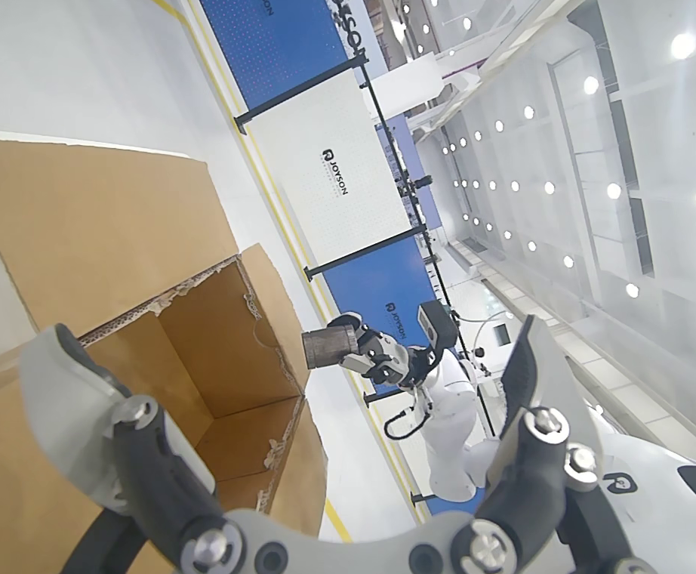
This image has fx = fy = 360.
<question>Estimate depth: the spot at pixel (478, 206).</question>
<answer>7.87 metres.</answer>
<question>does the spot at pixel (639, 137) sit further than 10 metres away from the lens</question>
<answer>Nope.</answer>
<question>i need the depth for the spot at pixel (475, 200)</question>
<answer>7.84 metres.</answer>
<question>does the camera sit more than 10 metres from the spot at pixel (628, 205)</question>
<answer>Nope.</answer>
